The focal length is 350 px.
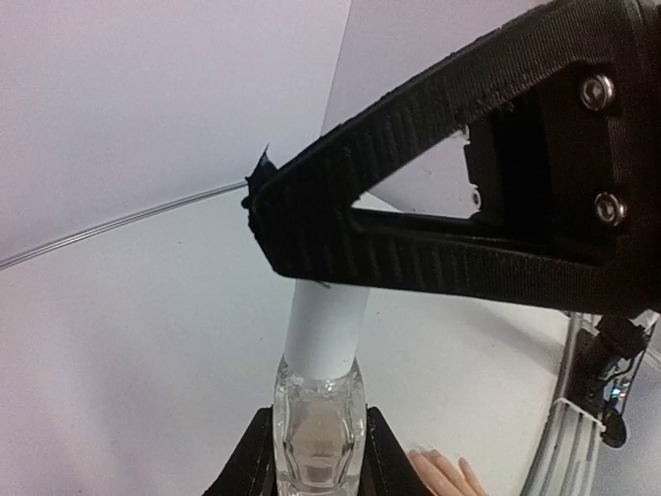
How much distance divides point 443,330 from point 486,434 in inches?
7.10

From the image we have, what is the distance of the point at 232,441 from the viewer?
307 mm

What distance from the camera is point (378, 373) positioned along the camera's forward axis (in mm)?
417

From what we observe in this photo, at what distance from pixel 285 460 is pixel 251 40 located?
0.710 m

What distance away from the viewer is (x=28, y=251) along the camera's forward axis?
1.483ft

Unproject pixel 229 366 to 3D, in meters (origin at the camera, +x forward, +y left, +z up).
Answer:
(0.383, 0.107, -0.145)

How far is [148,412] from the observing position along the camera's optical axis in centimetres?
30.6

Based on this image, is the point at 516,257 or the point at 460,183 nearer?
the point at 516,257

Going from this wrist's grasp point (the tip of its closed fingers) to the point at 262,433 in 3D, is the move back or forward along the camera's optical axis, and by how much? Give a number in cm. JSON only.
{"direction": "back", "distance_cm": 2.0}

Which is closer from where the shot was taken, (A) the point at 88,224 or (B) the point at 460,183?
(A) the point at 88,224

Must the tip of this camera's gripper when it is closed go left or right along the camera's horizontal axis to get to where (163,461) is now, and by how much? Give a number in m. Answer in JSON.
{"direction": "left", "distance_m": 0.152}

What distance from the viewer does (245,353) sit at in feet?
1.320

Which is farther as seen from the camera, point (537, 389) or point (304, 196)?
point (537, 389)

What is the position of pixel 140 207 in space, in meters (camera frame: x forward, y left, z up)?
(0.618, 0.350, 0.066)

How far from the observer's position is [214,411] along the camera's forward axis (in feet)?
1.082

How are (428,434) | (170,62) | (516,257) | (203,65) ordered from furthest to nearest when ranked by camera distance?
(203,65) > (170,62) > (428,434) > (516,257)

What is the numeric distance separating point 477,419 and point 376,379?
0.145 m

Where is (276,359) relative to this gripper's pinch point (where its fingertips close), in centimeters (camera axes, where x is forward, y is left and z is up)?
(31.3, 5.5, -9.0)

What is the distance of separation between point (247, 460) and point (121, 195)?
2.067 feet

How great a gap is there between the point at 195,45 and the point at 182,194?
11.84 inches

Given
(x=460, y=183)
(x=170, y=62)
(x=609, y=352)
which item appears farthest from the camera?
(x=460, y=183)

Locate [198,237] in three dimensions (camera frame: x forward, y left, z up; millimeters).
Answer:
(569, 207, 7)

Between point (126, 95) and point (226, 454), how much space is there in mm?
537

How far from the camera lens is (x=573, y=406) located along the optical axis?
15.43 inches

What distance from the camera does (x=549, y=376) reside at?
0.456 metres

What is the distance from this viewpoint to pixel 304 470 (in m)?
0.066

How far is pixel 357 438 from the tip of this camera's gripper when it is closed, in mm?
22
